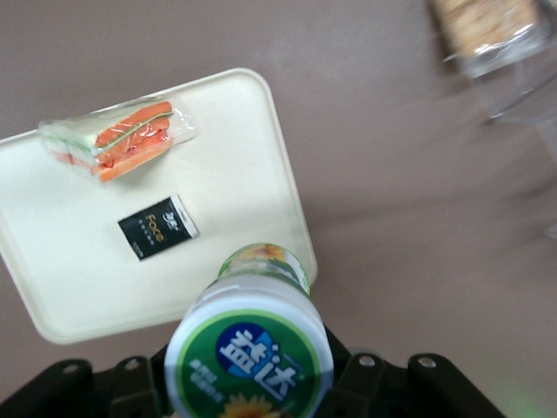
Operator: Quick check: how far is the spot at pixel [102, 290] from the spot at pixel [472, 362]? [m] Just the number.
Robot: 0.486
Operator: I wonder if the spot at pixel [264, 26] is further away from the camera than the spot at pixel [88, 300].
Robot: no
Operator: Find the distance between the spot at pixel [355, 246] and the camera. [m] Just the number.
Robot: 0.401
